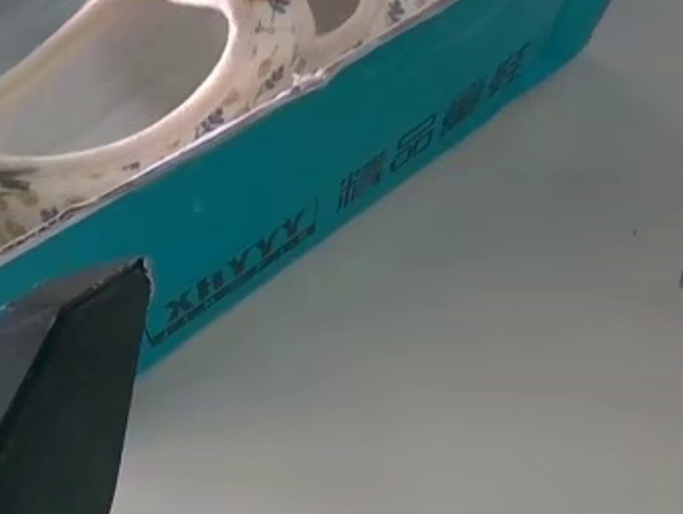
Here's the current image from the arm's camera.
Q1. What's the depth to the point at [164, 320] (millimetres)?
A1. 209 mm

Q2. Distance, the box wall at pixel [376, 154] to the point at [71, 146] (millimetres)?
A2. 87 mm

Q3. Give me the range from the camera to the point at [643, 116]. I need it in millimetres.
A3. 273 mm

